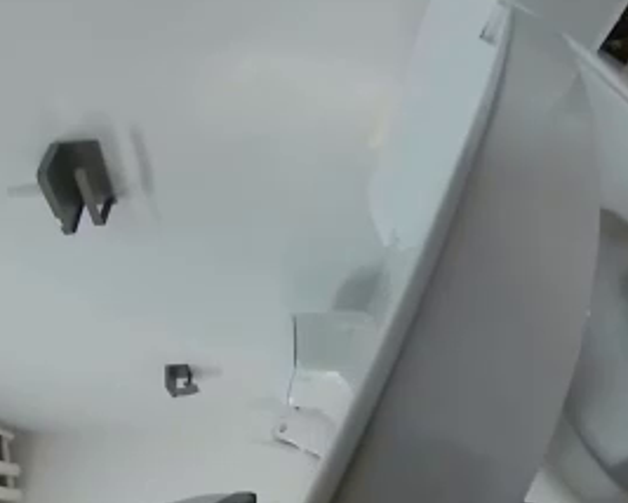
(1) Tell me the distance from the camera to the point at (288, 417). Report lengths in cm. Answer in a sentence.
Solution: The range from the camera to the point at (288, 417) is 173.2 cm.
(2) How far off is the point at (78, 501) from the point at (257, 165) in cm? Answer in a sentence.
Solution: The distance of the point at (257, 165) from the point at (78, 501) is about 274.4 cm.
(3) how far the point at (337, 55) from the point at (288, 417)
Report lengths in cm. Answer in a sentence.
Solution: Between the point at (337, 55) and the point at (288, 417), the distance is 166.3 cm.
